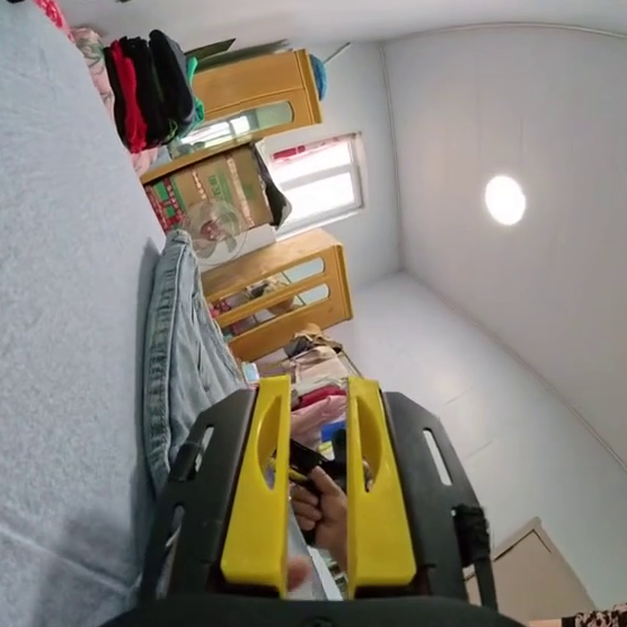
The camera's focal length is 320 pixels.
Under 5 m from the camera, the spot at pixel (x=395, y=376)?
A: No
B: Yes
B
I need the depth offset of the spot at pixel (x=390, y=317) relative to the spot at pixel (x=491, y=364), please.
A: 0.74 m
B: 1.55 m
A
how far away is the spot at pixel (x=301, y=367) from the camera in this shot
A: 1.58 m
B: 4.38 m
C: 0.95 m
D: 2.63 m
D
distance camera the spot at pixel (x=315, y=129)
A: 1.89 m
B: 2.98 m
B
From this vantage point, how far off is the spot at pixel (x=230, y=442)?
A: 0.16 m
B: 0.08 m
B
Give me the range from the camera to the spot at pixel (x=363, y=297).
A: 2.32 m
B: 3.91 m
B
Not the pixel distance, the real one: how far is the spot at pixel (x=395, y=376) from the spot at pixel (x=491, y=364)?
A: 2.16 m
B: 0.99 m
B
